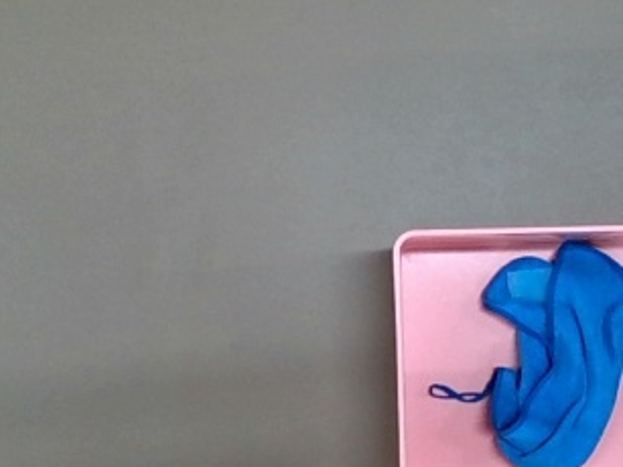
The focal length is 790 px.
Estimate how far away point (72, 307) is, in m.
0.636
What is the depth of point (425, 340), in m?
0.639
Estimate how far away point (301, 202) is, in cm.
62.5
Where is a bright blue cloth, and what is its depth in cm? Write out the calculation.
Pixel: (575, 307)
Opposite edges: (504, 453), (592, 248)
Size in the image = √((592 - 504)² + (453 - 248)²) = 223 px
True size ≈ 17.6 cm
Depth = focal length · true size / size in the image = 790 · 17.6 / 223 = 62.3 cm
